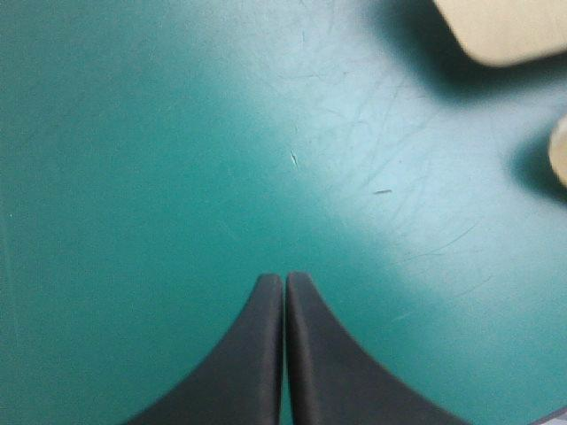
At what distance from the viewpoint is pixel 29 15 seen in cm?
27.8

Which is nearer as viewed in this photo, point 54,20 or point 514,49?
point 514,49

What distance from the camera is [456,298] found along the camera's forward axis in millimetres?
218

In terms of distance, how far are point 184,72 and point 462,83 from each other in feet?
0.50

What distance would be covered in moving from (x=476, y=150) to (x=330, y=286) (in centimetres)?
10.1

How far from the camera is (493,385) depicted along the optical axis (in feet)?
0.69

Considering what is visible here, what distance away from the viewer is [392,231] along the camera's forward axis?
22.6cm

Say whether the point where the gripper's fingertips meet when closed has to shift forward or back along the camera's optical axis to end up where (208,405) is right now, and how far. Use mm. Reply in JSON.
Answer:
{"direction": "back", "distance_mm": 58}

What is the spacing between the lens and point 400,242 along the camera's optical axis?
225 mm

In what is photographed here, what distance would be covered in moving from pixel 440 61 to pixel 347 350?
0.620 ft

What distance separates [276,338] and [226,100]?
0.18 metres

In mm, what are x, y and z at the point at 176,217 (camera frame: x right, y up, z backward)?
(-59, -15, -250)

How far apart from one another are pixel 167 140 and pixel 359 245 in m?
0.12

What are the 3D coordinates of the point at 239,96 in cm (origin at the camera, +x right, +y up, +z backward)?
(-2.3, 5.4, -24.7)

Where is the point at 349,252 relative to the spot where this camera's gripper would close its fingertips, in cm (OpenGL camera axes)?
(3.5, -0.1, -10.9)

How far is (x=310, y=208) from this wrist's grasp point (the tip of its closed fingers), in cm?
11.8

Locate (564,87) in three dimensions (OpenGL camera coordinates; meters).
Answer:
(0.137, 0.050, -0.214)

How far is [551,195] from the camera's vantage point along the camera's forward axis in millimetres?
212

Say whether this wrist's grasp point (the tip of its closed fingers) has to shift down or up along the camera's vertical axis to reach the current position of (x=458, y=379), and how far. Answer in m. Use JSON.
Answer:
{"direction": "down", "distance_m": 0.060}

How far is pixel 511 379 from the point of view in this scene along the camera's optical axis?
0.690 feet

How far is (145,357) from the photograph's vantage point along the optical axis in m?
0.25

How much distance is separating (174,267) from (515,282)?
176 mm

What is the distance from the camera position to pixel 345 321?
0.23 meters

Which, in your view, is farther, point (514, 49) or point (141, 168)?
point (141, 168)
